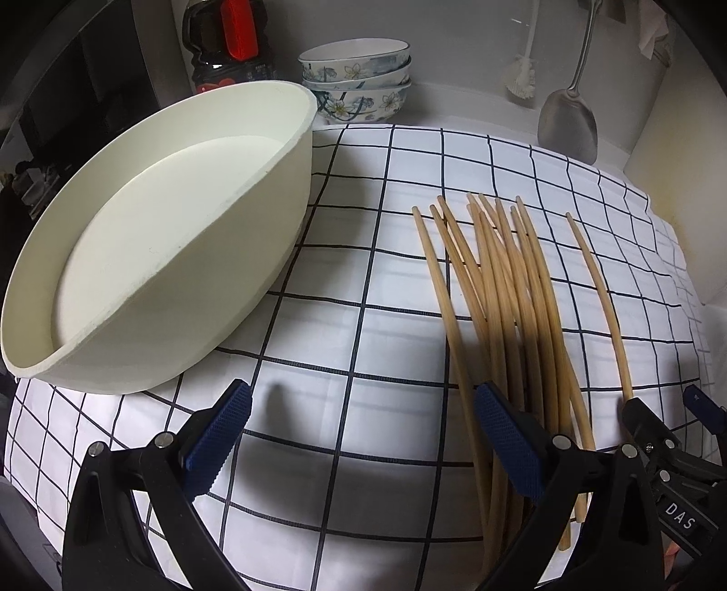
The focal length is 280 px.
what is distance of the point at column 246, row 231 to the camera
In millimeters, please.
The camera is 96 mm from the point at column 246, row 231.

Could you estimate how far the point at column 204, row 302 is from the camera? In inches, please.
I'd estimate 3.8 in.

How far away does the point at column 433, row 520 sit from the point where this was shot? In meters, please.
0.096 m, roughly.

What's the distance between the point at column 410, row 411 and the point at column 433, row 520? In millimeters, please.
Roughly 56 mm in a straight line.

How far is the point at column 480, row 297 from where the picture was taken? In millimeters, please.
I'd estimate 153 mm.

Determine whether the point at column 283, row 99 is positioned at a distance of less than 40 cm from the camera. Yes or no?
Yes.

